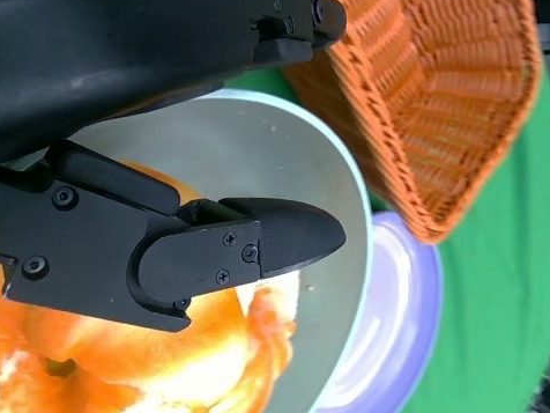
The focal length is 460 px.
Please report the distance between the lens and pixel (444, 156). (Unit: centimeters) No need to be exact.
33 centimeters

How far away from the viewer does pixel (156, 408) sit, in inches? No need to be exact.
5 inches

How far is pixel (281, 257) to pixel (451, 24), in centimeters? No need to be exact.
31 centimeters

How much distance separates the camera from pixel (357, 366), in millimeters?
387 millimeters

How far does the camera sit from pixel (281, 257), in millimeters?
117 millimeters

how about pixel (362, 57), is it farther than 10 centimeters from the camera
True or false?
true

